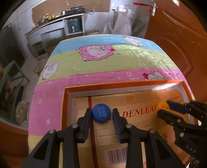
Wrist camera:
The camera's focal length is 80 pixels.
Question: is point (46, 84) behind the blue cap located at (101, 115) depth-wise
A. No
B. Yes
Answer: B

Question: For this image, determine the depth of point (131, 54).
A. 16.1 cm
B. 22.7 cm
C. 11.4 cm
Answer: B

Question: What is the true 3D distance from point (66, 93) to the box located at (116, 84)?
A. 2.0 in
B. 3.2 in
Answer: B

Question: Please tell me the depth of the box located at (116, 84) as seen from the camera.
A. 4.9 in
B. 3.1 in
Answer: A

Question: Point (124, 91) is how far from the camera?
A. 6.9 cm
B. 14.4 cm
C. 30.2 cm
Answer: B

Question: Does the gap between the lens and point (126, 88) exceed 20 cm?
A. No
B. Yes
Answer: A

